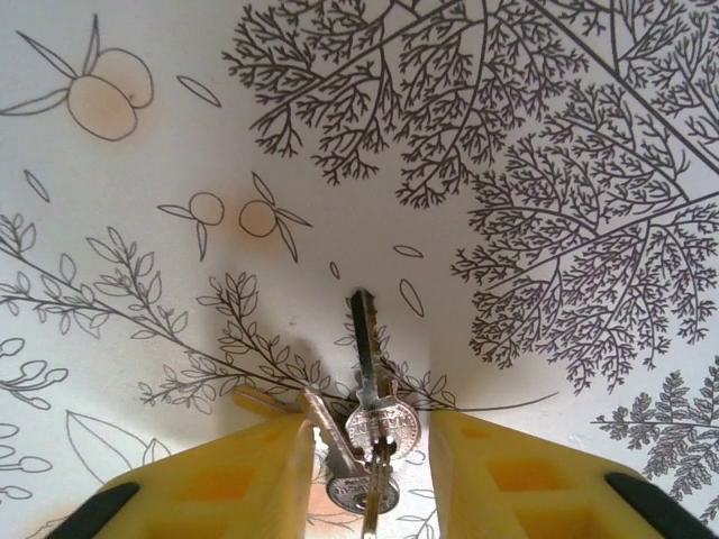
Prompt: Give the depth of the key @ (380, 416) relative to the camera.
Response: 3.6 inches

